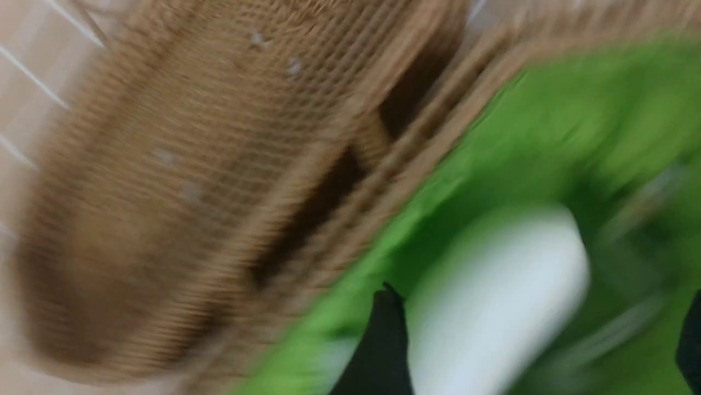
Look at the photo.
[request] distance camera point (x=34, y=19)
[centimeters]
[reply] The camera is 35.6 centimeters from point (x=34, y=19).
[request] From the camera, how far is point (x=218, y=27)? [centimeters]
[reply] 30.3 centimeters.
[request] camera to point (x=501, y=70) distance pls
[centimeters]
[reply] I'd say 14.7 centimeters.
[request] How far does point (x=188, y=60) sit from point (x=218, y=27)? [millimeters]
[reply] approx 28 millimeters
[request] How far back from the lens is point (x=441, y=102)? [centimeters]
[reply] 15.4 centimeters.
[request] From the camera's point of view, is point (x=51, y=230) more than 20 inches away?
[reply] no
